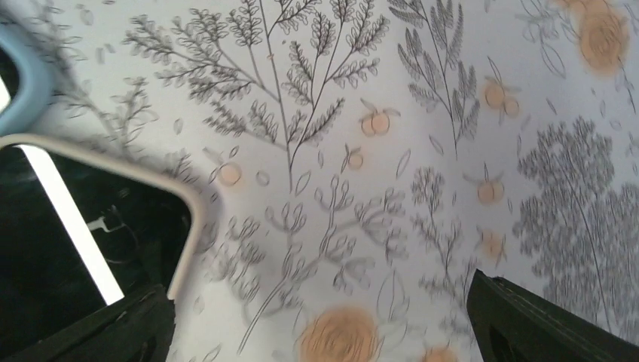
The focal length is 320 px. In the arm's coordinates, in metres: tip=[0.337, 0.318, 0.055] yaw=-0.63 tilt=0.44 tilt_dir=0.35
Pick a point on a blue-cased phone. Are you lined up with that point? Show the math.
Blue-cased phone: at (25, 72)
Where the gripper would land: (300, 250)
Gap right in the image ≈ -0.095 m
Gap up in the image ≈ 0.072 m
Image right, in the arm's axes = (cos(yaw), sin(yaw)) = (cos(-0.63), sin(-0.63)) = (0.808, -0.589)
Image up, in the arm's axes = (-sin(yaw), cos(yaw)) = (0.589, 0.808)
Move = gap right × image right + gap up × image up = -0.095 × (0.808, -0.589) + 0.072 × (0.589, 0.808) = (-0.034, 0.114) m
Target = tip + move = (0.337, 0.318) + (-0.034, 0.114) = (0.303, 0.432) m
Distance to move = √((-0.034)² + 0.114²) = 0.119 m
Lined up (within 0.02 m)? 0.119 ≥ 0.02, so no
